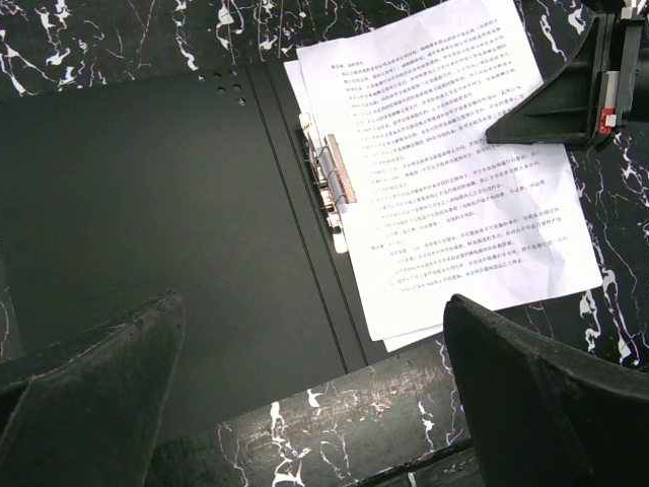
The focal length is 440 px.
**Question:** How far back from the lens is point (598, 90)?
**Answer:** It's 33.9 centimeters away.

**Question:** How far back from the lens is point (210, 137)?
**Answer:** It's 39.5 centimeters away.

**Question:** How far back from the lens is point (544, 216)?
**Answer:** It's 45.9 centimeters away.

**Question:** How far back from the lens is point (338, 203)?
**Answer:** It's 40.7 centimeters away.

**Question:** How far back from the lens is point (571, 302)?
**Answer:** It's 45.9 centimeters away.

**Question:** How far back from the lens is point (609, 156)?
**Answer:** It's 51.8 centimeters away.

